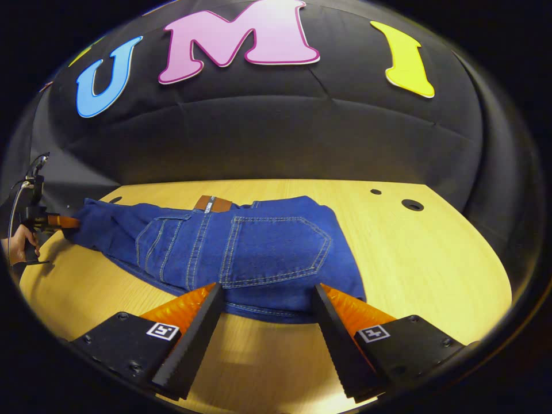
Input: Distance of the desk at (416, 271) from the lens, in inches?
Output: 7.2
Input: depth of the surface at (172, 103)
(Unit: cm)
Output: 32.5
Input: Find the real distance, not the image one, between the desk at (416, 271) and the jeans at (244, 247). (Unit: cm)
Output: 23.6
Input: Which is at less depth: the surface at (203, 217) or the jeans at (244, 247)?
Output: jeans at (244, 247)
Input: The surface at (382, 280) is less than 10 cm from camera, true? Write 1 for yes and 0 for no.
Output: 0
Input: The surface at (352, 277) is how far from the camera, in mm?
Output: 169
